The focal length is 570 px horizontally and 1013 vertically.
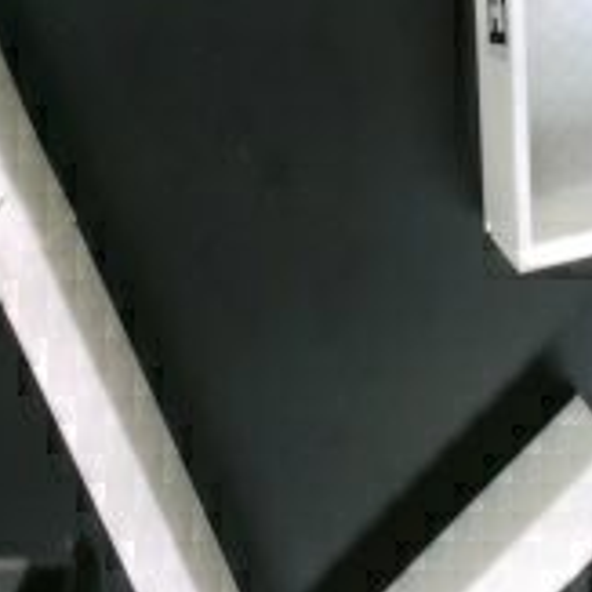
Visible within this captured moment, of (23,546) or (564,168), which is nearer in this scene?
(564,168)

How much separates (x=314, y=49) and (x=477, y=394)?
10.6cm

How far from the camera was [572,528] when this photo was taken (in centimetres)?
21.7

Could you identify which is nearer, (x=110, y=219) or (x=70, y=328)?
(x=70, y=328)

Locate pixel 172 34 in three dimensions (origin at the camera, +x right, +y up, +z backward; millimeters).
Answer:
(-48, 58, -228)

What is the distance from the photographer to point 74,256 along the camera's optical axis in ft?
0.742

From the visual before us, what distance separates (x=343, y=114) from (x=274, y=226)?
0.125 feet

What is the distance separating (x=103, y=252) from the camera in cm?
24.2

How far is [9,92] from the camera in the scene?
226 millimetres

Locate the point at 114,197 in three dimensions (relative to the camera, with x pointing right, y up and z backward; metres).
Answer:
(-0.074, 0.023, -0.238)

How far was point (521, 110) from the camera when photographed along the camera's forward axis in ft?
0.605

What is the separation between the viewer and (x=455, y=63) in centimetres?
22.4

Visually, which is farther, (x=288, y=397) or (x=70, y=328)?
(x=288, y=397)

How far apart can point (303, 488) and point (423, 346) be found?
6.3 cm

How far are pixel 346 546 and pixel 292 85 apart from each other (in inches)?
4.54

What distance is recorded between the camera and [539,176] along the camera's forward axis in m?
0.227

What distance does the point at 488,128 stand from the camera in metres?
0.217

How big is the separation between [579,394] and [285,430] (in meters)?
0.125

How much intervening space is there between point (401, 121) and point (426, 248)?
0.031m

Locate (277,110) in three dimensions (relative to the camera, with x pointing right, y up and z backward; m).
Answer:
(-0.007, 0.042, -0.230)

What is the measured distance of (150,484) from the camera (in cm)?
22.2
